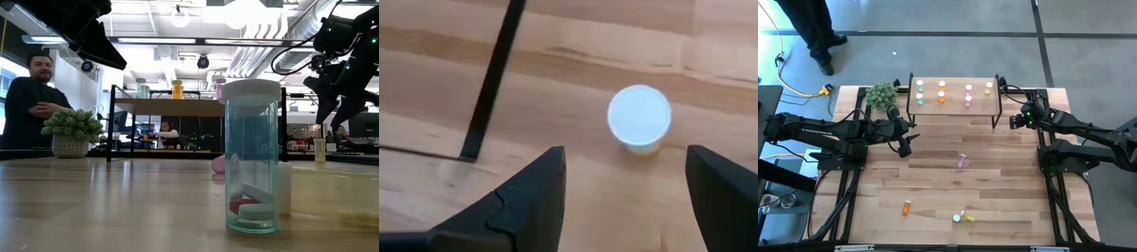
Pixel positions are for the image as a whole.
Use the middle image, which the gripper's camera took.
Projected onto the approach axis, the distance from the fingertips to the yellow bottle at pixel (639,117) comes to 0.04 m.
